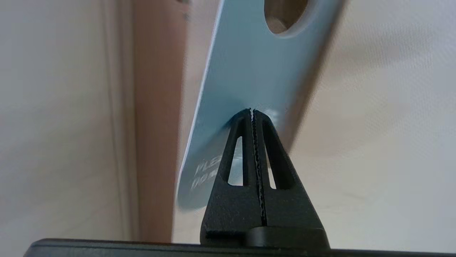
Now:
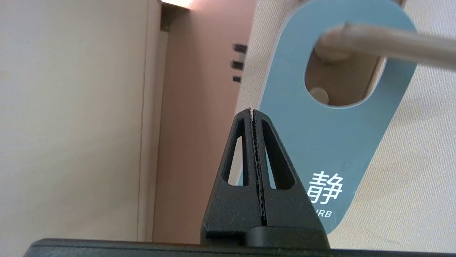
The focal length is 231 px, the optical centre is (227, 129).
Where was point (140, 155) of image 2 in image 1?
[113, 121]
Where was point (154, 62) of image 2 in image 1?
[114, 14]
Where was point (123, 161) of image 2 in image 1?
[93, 128]
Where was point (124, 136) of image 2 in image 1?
[91, 101]
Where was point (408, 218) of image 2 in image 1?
[379, 174]
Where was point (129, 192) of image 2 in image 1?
[105, 159]
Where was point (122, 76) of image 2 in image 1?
[76, 31]
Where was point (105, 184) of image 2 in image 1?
[76, 153]
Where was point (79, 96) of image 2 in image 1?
[25, 55]
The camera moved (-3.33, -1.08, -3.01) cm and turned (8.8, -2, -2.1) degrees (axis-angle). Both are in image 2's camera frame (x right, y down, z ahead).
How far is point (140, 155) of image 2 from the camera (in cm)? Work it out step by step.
Match in image 1: (113, 121)
Lens distortion: small
Corrected for the turn = (113, 121) rotated by (-8.8, 2, 2.1) degrees = (122, 152)
Disparity in x = 122 − 140 = -18 px
Pixels from centre = 122 − 227 = -105 px
Depth = (focal length × move right − pixels from centre × move ahead) ÷ disparity = (231 × (-3.33) − (-105) × (-3.01)) ÷ (-18) = (-769.23 − 316.05) ÷ (-18) = -1085.28 ÷ (-18) = 60.3 cm
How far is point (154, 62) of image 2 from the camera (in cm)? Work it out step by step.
Match in image 1: (114, 14)
Lens distortion: small
Corrected for the turn = (114, 14) rotated by (-8.8, 2, 2.1) degrees = (134, 53)
Disparity in x = 134 − 154 = -20 px
Pixels from centre = 134 − 227 = -93 px
Depth = (focal length × move right − pixels from centre × move ahead) ÷ disparity = (231 × (-3.33) − (-93) × (-3.01)) ÷ (-20) = (-769.23 − 279.93) ÷ (-20) = -1049.16 ÷ (-20) = 52.5 cm
